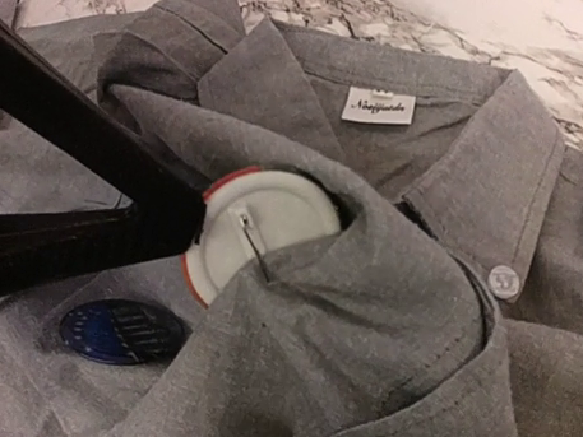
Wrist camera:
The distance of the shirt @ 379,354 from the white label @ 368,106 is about 0.140 metres.
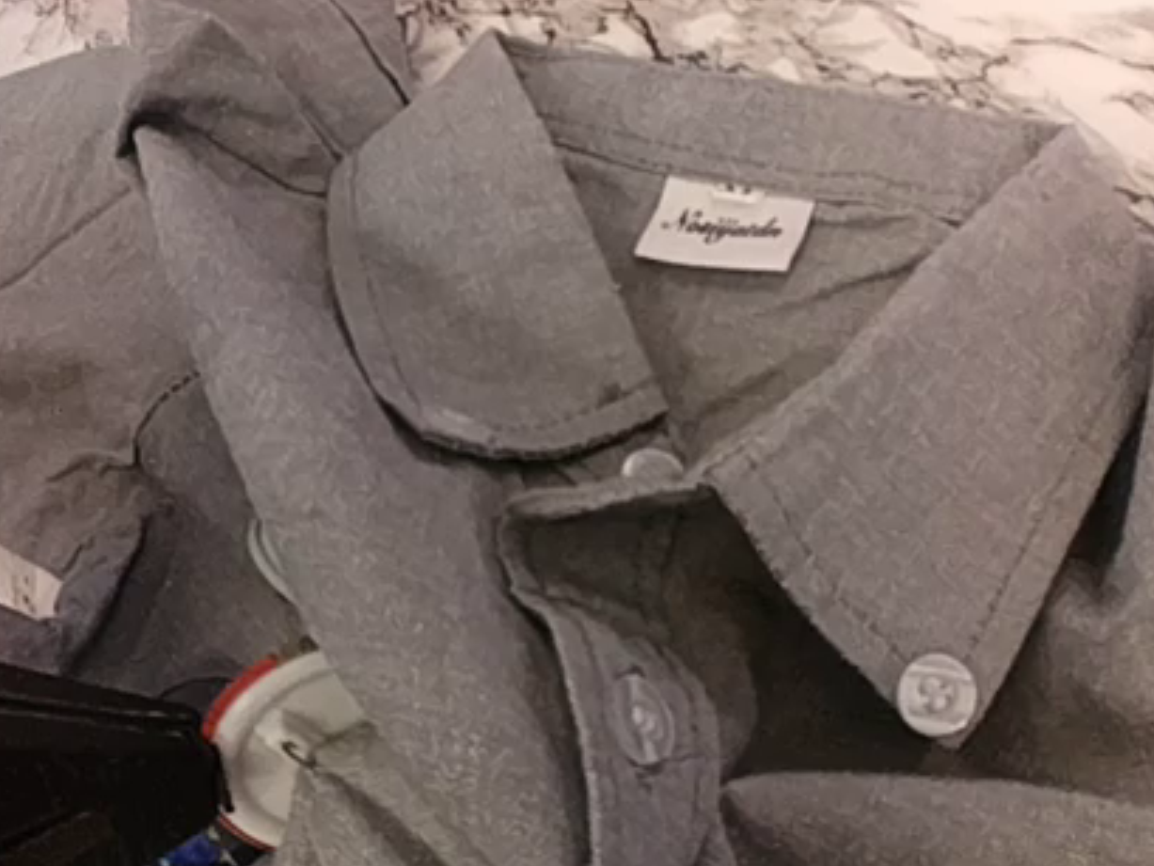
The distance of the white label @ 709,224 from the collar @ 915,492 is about 0.082 metres.
